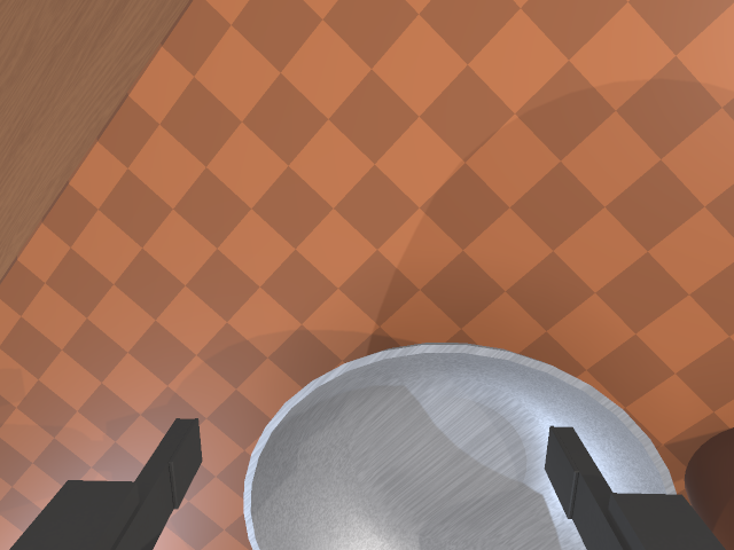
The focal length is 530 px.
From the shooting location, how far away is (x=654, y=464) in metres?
0.18

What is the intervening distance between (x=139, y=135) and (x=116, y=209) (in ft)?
0.11

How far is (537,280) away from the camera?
8.35 inches

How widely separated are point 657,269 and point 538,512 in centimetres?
12.0

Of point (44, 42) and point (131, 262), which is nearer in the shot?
point (131, 262)

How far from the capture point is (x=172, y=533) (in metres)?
0.29

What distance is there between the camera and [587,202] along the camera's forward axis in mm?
199

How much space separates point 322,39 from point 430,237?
0.275ft

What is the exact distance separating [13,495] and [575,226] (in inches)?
12.69

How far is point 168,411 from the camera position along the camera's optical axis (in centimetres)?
26.1

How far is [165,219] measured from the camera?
22.6 cm

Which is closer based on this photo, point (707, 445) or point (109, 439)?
point (707, 445)

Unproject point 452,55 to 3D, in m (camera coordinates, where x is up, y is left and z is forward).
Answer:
(0.078, -0.030, 0.189)

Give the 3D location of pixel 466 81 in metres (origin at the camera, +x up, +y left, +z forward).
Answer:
(0.069, -0.036, 0.191)

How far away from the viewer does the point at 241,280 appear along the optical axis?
0.757 ft

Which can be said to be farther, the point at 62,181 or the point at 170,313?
the point at 62,181

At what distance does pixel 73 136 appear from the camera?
88.0cm
